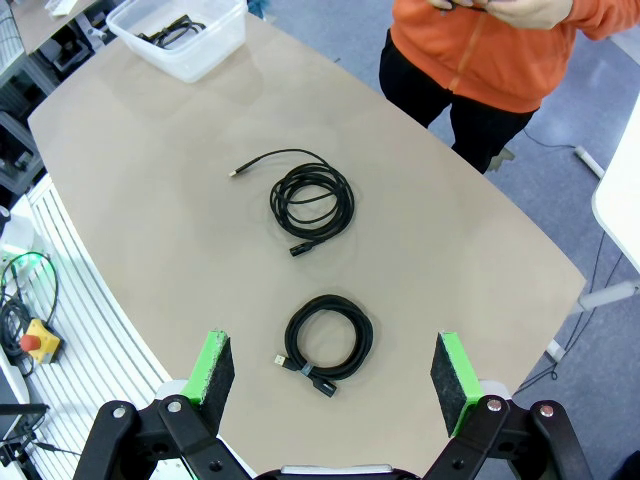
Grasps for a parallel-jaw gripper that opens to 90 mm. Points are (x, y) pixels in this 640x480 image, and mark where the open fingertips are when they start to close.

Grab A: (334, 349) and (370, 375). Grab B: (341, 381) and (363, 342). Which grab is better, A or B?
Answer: A

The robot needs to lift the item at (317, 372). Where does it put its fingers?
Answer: [[327, 354], [360, 383]]

